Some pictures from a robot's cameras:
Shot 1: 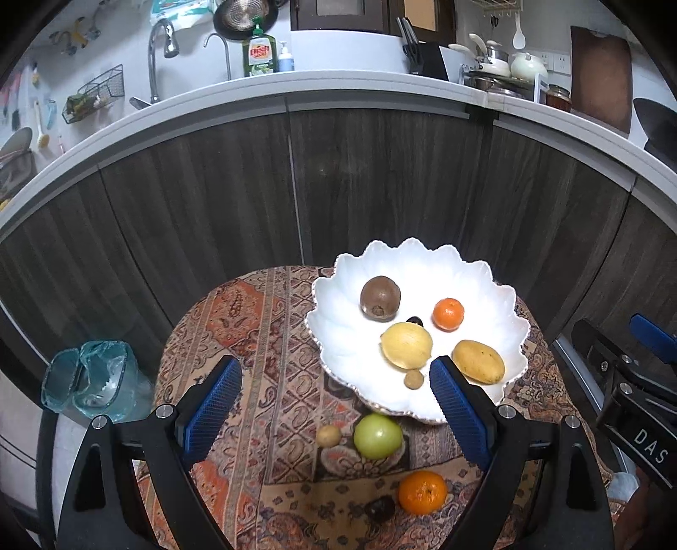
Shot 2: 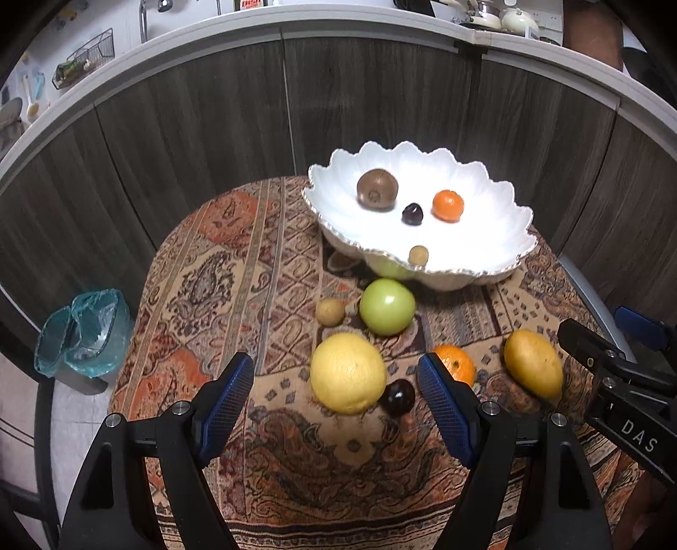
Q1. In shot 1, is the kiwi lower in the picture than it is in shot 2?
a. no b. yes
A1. b

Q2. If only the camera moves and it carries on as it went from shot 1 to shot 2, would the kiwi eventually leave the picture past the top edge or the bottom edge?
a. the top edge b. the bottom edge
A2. a

